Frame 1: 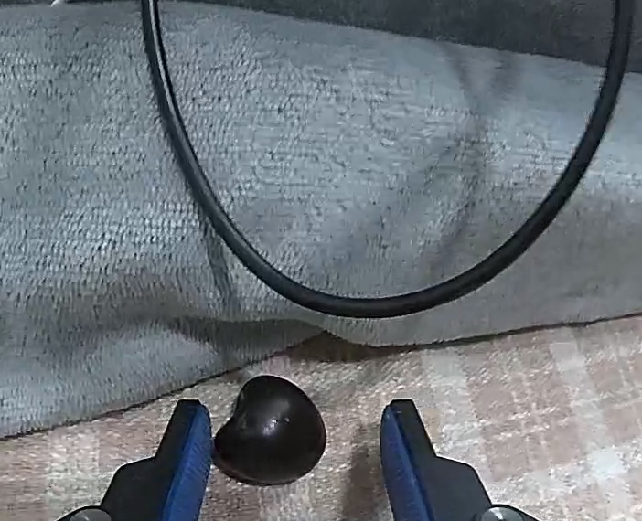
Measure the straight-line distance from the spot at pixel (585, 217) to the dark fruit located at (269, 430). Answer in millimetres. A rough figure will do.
94
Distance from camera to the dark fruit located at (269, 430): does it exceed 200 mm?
No
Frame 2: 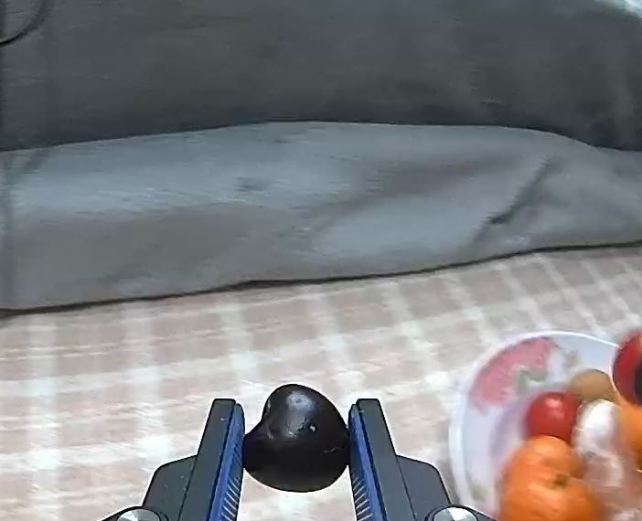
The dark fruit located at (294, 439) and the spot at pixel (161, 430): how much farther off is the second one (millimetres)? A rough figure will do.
111
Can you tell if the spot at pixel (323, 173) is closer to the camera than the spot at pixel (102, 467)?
No
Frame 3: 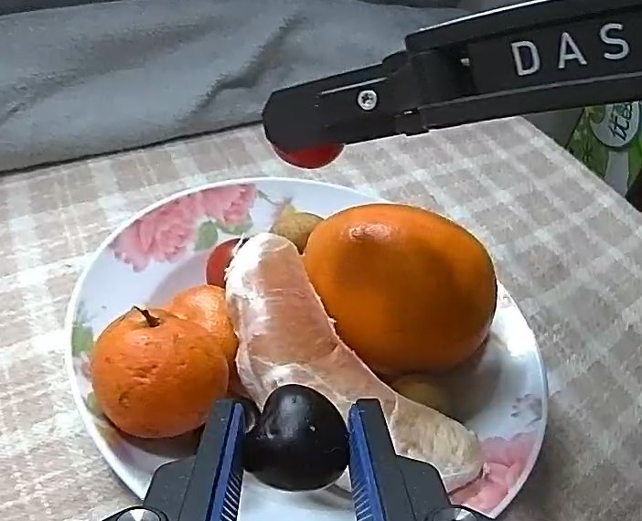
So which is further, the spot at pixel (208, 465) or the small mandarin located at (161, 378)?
small mandarin located at (161, 378)
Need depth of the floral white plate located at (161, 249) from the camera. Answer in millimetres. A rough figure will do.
223
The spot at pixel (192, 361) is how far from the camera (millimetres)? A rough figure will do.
150
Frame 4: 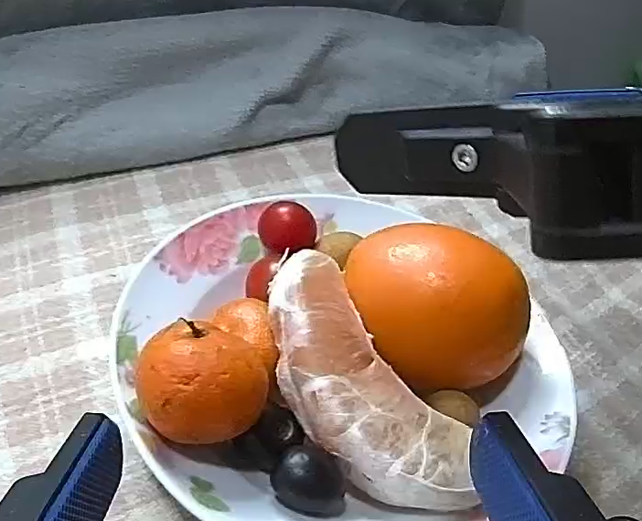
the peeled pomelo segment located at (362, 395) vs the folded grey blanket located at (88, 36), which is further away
folded grey blanket
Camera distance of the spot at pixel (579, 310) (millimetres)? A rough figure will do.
291
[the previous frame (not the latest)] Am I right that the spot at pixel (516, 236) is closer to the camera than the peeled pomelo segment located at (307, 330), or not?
No
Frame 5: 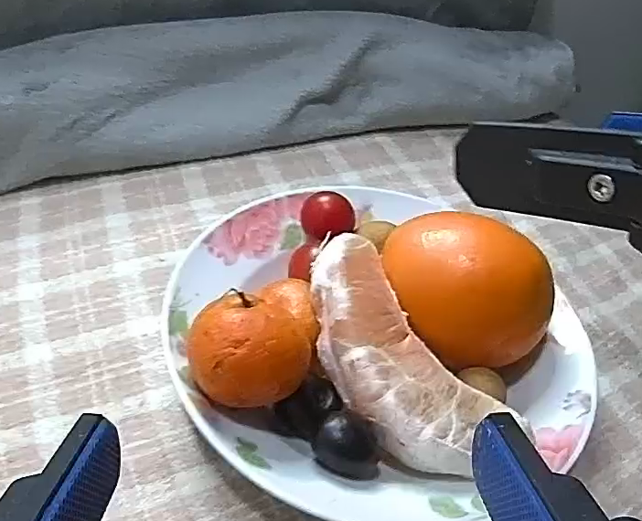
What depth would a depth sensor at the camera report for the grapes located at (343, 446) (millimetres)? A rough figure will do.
172
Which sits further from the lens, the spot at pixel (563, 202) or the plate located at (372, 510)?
plate located at (372, 510)
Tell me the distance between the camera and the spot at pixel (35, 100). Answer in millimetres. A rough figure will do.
273
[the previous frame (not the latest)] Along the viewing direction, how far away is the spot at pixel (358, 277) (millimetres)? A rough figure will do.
204
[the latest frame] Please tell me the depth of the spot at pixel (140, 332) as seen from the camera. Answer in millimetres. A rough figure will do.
236
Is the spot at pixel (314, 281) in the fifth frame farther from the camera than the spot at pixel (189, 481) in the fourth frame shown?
Yes
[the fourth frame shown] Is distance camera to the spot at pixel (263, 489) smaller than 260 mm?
Yes
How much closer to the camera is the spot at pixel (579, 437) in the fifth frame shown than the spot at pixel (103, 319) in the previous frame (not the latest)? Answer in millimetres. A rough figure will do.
46
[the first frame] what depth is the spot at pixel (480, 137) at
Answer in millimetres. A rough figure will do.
117
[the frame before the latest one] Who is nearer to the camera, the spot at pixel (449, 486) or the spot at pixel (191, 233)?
spot at pixel (449, 486)
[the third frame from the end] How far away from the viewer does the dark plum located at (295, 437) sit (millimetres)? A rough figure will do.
115
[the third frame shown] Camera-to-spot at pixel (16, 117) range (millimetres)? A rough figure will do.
262
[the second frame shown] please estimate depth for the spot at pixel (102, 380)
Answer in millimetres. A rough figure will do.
237
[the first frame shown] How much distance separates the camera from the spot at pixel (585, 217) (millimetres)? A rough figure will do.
134
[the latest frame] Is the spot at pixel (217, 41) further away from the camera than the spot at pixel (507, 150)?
Yes
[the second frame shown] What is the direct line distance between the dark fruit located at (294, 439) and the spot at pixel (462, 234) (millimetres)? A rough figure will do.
266
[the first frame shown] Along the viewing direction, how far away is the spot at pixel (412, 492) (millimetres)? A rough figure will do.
87
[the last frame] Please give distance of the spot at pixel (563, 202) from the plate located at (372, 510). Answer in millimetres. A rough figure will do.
111
